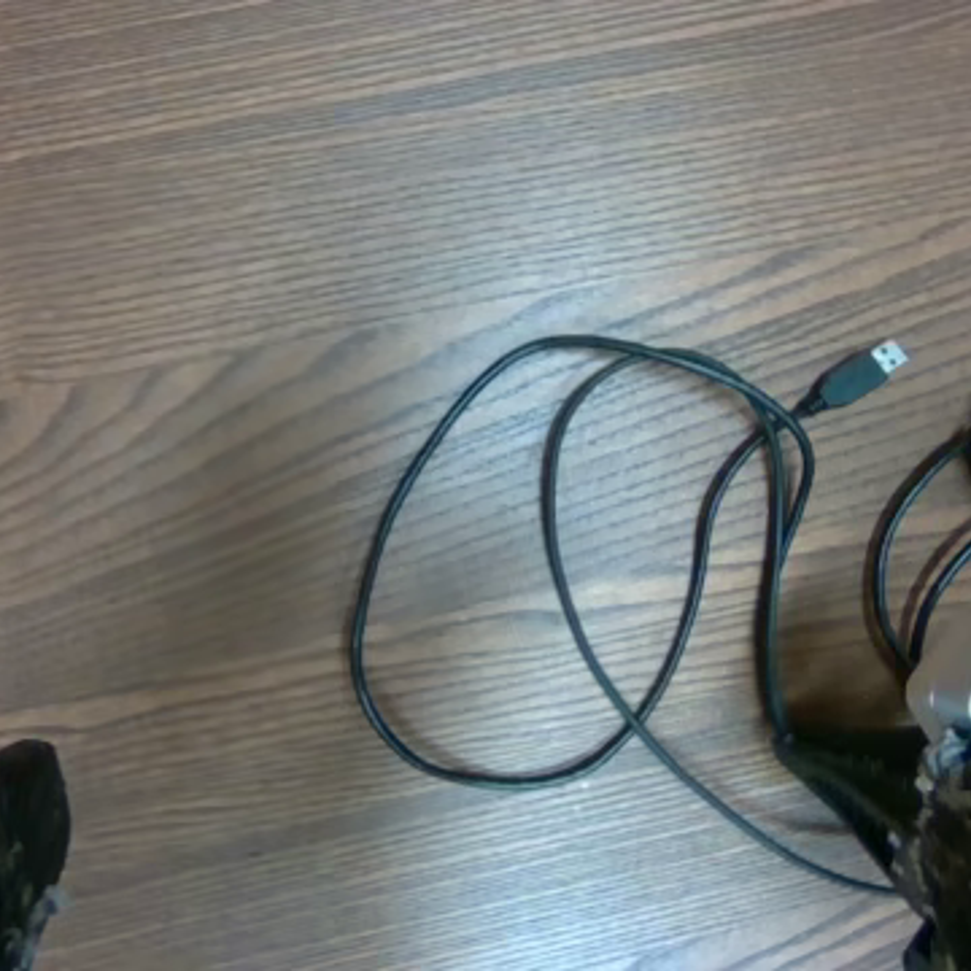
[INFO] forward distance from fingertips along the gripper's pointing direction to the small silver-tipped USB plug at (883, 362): 28.2 cm
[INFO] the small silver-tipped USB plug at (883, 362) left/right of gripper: right
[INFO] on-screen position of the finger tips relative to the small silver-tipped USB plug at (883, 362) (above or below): below
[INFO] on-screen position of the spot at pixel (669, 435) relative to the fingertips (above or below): above
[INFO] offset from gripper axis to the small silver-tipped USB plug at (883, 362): right 15.7 cm / down 4.2 cm
